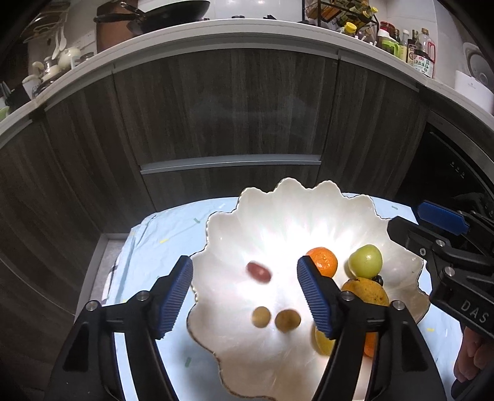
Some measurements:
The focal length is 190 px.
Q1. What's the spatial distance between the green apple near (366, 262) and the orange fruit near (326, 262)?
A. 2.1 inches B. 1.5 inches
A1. A

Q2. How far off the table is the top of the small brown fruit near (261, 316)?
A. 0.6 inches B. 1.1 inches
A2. B

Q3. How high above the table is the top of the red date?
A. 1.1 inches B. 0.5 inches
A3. A

